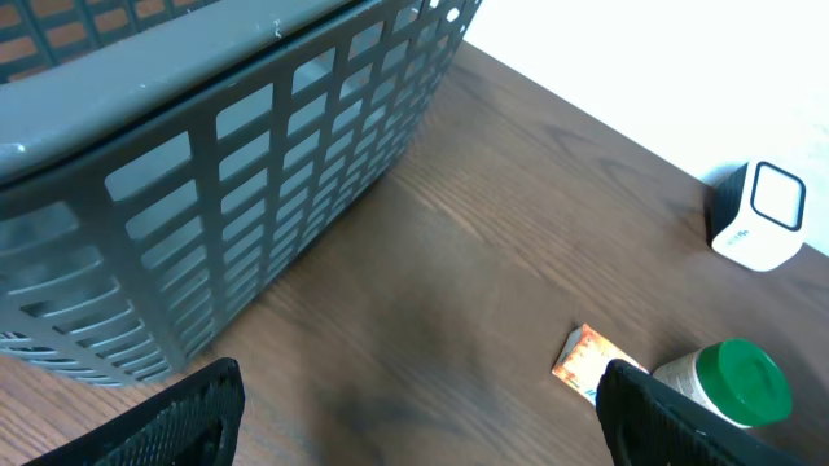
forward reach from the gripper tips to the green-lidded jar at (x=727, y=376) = 175 millimeters
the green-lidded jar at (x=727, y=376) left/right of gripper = Right
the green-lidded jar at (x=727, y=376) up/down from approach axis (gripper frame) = 173 millimeters down
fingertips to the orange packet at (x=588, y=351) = 317 millimeters
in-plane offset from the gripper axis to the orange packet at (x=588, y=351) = 149 millimeters right, 181 millimeters down
